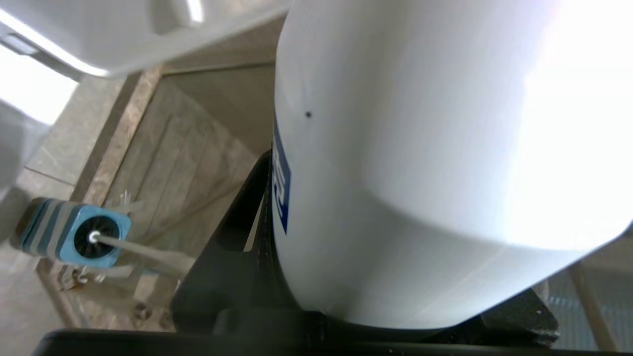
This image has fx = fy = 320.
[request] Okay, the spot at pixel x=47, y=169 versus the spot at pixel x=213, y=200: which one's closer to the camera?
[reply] The spot at pixel x=47, y=169.
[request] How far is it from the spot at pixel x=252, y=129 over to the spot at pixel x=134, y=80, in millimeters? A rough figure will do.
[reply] 369mm.
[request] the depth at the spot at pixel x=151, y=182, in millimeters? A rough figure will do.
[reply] 822mm.
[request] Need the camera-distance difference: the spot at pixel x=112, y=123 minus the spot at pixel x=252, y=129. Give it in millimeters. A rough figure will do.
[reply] -310mm.
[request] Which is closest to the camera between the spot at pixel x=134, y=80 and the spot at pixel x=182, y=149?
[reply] The spot at pixel x=134, y=80.
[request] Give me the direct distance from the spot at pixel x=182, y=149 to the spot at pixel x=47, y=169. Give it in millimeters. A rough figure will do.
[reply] 318mm.
